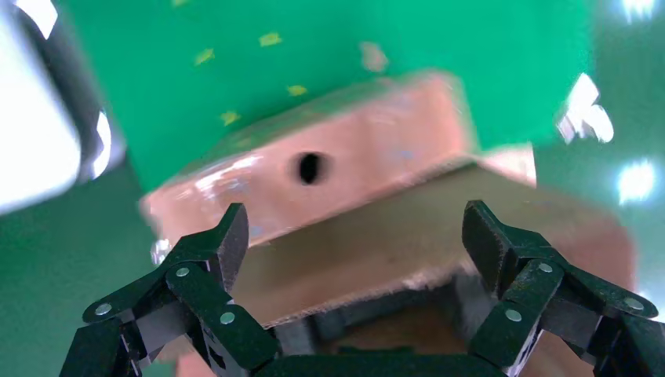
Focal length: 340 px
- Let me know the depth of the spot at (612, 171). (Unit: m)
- 0.453 m
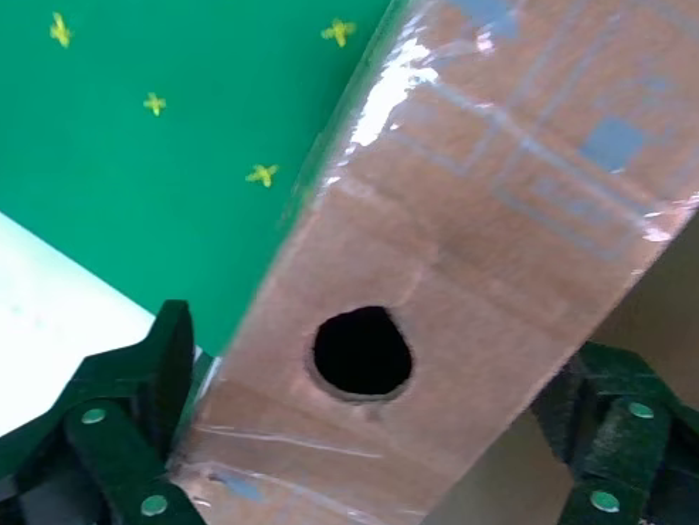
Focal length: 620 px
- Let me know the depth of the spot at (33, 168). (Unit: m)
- 0.355 m
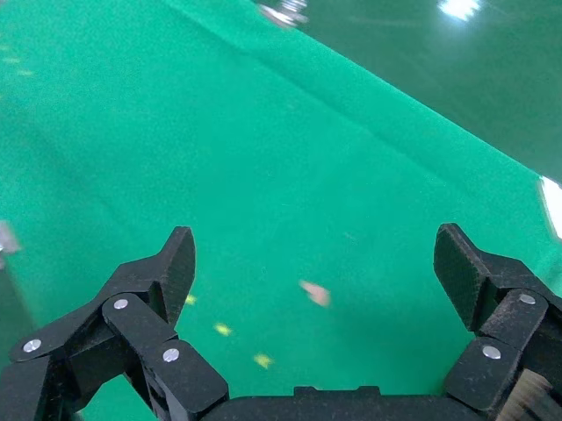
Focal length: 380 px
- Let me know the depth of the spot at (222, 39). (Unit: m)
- 0.615 m
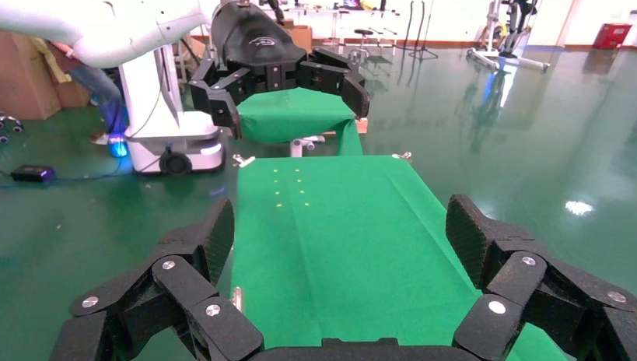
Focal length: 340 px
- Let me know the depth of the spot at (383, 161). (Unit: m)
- 1.113 m
